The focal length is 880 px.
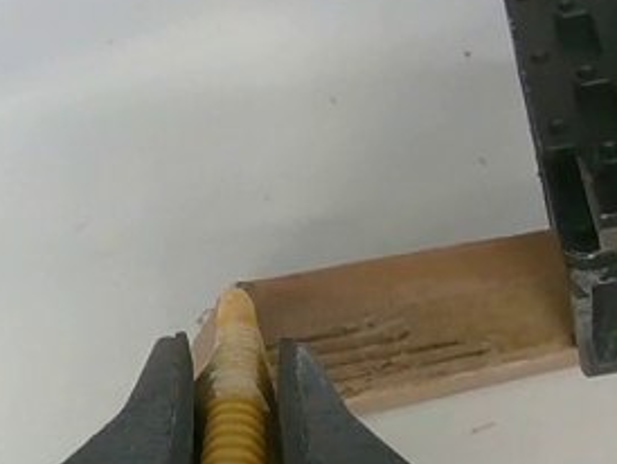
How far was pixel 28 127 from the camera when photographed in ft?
1.166

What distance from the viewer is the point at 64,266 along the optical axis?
340 millimetres

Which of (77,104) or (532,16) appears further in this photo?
(77,104)

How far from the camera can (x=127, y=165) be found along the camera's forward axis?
359mm

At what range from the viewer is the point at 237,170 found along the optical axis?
36.9cm

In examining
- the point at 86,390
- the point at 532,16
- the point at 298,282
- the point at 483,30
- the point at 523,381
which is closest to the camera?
the point at 532,16

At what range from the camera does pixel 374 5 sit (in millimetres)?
410

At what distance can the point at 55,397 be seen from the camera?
0.324 metres

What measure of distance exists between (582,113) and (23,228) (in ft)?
0.796

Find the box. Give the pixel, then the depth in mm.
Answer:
(419, 318), 223 mm

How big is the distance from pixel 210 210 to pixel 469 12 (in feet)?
0.525

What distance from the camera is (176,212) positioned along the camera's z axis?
1.171 feet

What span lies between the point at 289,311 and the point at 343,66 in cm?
20.4

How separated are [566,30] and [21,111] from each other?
0.818ft

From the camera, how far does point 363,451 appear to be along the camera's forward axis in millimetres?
94

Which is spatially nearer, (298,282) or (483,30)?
(298,282)

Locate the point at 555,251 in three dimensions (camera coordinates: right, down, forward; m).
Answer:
(0.064, 0.005, 0.234)

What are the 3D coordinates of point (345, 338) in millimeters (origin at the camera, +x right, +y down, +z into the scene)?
(8, 26, 218)
